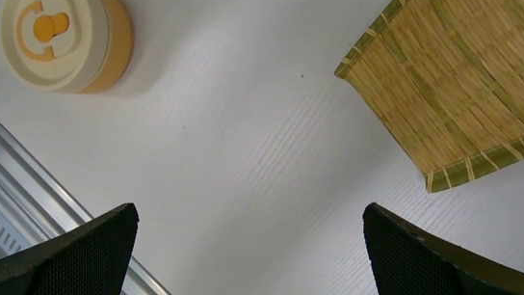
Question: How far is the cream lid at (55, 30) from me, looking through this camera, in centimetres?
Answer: 34.9 cm

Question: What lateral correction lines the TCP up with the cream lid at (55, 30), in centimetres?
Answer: left by 18.4 cm

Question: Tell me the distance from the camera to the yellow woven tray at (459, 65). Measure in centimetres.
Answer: 29.6 cm

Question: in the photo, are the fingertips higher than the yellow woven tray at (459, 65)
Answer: nope

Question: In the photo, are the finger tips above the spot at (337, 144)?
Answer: nope

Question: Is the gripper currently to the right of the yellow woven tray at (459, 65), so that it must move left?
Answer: nope

